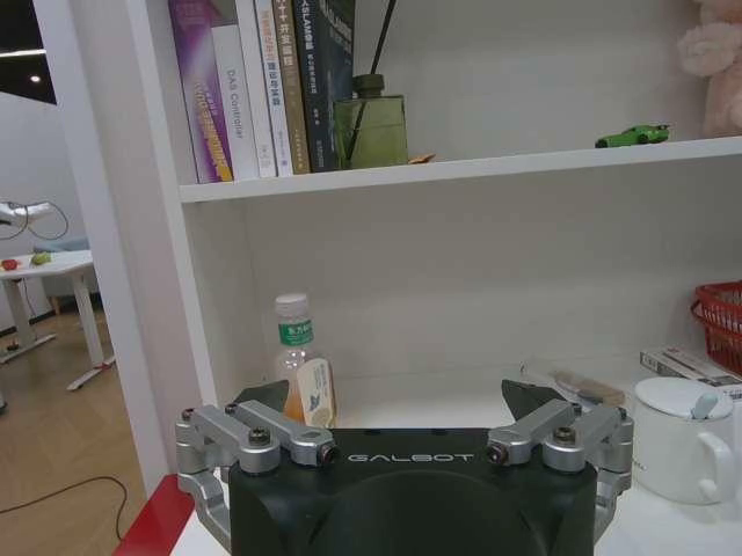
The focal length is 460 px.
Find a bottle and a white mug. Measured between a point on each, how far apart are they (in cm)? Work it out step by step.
Bottle: at (298, 368), depth ≈ 54.7 cm
White mug: at (684, 438), depth ≈ 42.7 cm
Difference across the image ≈ 38.6 cm
Depth difference = 54.7 - 42.7 = 12.0 cm
Total distance = √(difference across the image² + depth difference²) = √(38.6² + 12.0²) = 40.4 cm
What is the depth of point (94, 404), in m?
2.508
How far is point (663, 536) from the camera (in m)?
0.408
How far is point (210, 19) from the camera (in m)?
0.503
